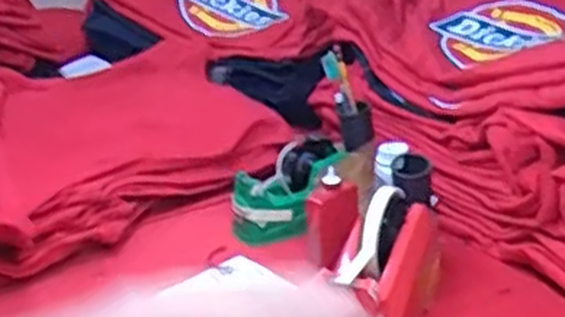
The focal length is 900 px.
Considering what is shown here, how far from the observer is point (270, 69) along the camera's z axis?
1.344m

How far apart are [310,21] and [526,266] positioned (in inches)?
23.39

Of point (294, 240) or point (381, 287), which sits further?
point (294, 240)

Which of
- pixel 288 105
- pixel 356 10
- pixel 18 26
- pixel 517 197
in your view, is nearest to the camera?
pixel 517 197

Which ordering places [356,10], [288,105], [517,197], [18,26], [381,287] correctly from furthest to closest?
[18,26], [288,105], [356,10], [517,197], [381,287]

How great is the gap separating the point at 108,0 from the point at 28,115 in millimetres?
455

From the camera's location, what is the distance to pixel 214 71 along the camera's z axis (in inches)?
50.55

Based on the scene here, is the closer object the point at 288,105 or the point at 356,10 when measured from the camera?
the point at 356,10

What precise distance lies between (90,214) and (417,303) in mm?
389

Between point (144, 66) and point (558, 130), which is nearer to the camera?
point (558, 130)

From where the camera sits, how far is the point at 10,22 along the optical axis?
1.523 m

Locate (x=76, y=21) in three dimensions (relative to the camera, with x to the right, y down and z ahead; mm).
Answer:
(-376, -250, 1644)

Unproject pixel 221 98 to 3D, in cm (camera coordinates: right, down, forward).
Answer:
(-8.6, -8.4, 126.2)

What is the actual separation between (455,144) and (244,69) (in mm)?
418

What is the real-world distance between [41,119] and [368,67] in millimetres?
465

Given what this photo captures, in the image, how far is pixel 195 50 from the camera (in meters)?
1.351

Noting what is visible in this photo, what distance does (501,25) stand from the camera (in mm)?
1118

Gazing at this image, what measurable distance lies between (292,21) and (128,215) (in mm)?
493

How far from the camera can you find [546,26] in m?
1.072

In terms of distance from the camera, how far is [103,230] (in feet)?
3.297

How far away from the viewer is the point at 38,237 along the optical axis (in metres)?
0.960

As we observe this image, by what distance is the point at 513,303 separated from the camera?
2.863 feet

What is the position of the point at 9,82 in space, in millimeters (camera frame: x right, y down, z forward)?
(-395, -110, 1301)
